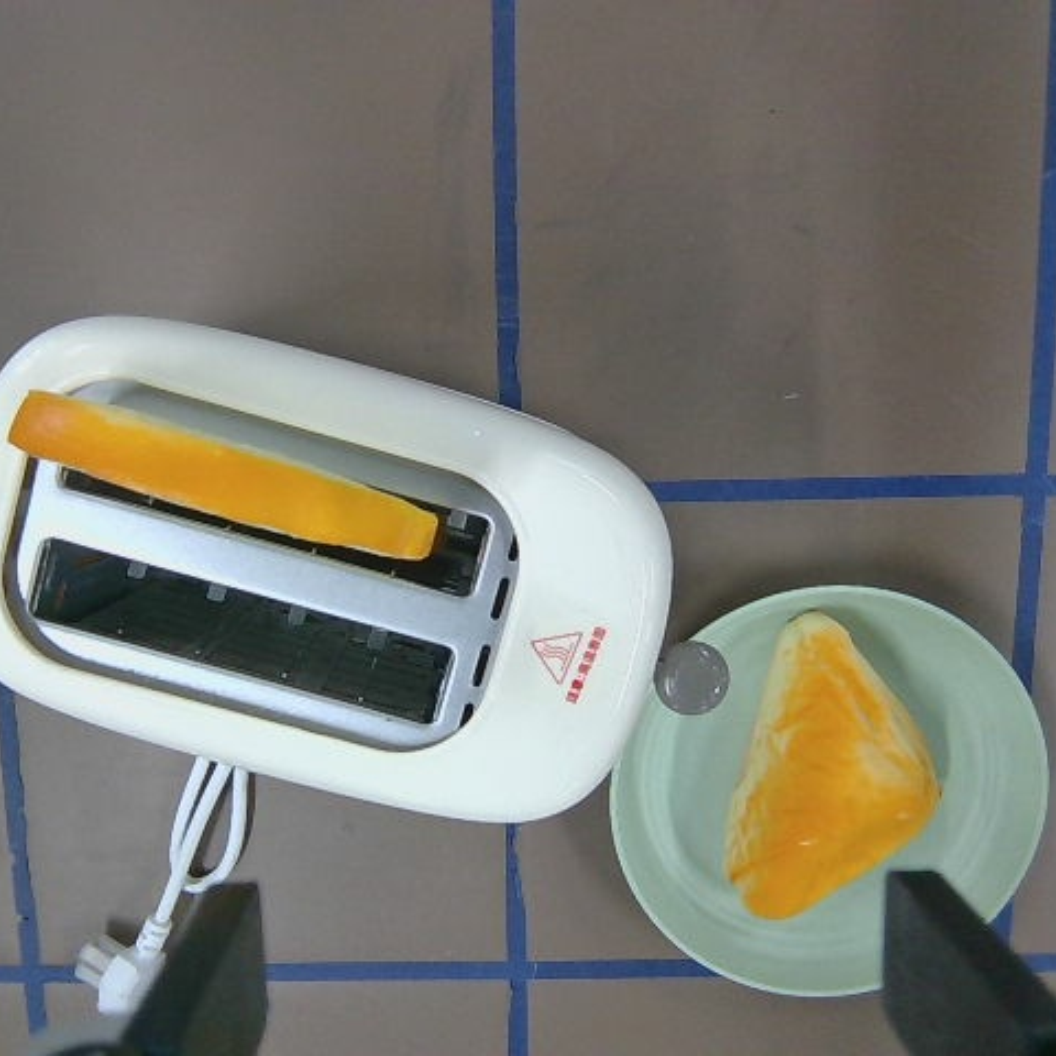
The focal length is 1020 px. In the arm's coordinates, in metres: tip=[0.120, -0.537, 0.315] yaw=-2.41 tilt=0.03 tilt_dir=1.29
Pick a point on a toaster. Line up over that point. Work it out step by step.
Toaster: pixel (469, 680)
Spot straight below the gripper: (545, 664)
Error right in the picture ~ -0.023 m
Error up in the picture ~ -0.006 m
Picture right, in the arm's axes = (cos(yaw), sin(yaw)) = (cos(-2.41), sin(-2.41)) = (-0.744, -0.668)
Picture up, in the arm's axes = (-sin(yaw), cos(yaw)) = (0.668, -0.744)
Move = error right * picture right + error up * picture up = -0.023 * (-0.744, -0.668) + (-0.006) * (0.668, -0.744) = (0.013, 0.020) m
Goal = tip + move = (0.120, -0.537) + (0.013, 0.020) = (0.133, -0.517) m
Distance to move = sqrt(0.013**2 + 0.020**2) = 0.024 m
Lined up already (within 0.02 m)? 0.024 >= 0.02, so no
